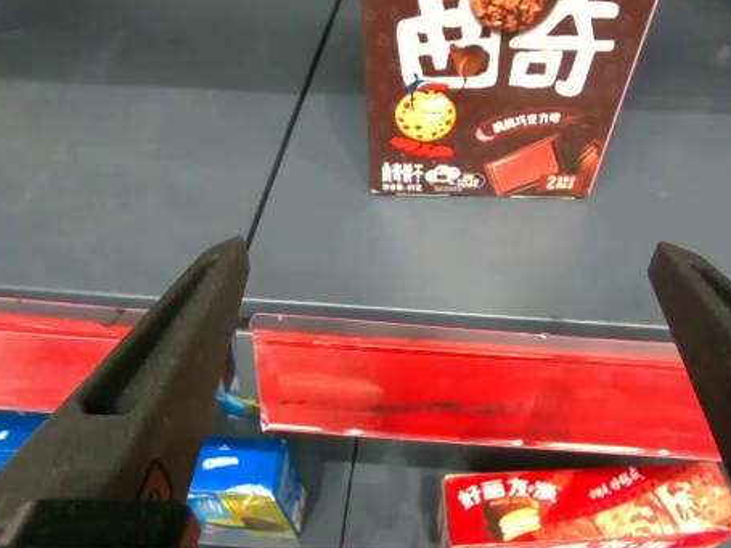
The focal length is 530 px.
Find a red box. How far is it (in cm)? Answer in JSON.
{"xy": [596, 507], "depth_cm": 45.5}
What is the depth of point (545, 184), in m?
0.22
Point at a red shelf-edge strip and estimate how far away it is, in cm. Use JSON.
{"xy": [547, 394], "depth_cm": 18.8}
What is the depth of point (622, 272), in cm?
19.9
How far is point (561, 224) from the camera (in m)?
0.21
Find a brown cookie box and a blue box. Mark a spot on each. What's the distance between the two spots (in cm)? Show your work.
Brown cookie box: pixel (505, 81), depth ≈ 18.4 cm
Blue box: pixel (248, 484), depth ≈ 52.1 cm
Difference in the image plane ≈ 34.2 cm
Depth difference = 52.1 - 18.4 = 33.7 cm
Distance = √(difference in the image plane² + depth difference²) = √(34.2² + 33.7²) = 48.0 cm
